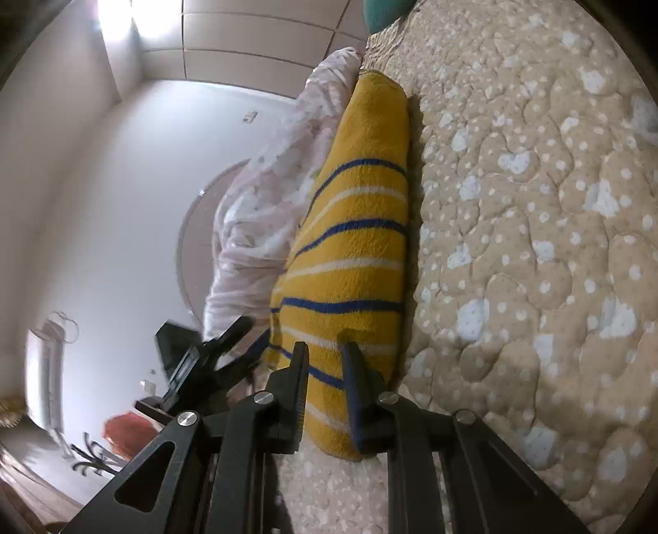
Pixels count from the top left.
Q: distance between the spot at x=167, y=202 and the spot at x=504, y=294 (millimeters)?
Answer:
1990 mm
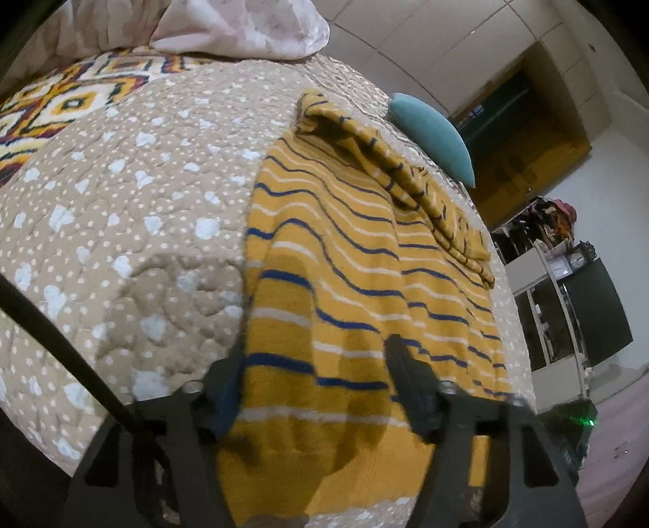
Q: distance between the spot at x=527, y=311 and the spot at x=505, y=176 (millimeters)?
Answer:
1860 mm
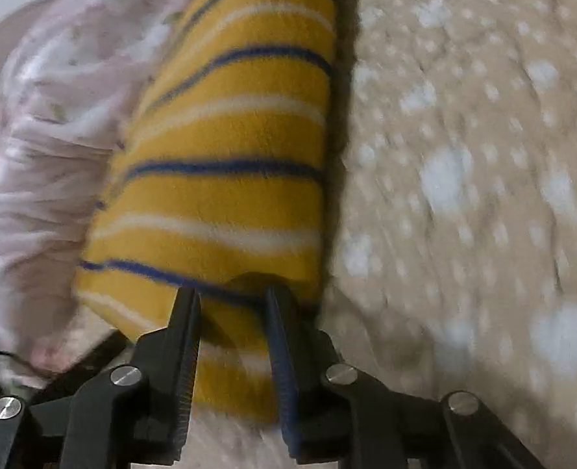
Q: distance between the spot at x=241, y=63 and the spot at x=442, y=81 (millimeters)?
Answer:
71 mm
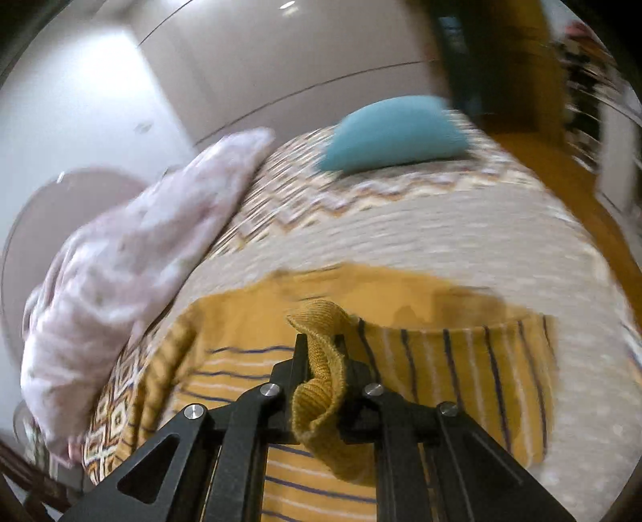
Q: distance between the spot at x=480, y=351 and the spot at x=152, y=147 (millimeters)?
Answer:
2321 mm
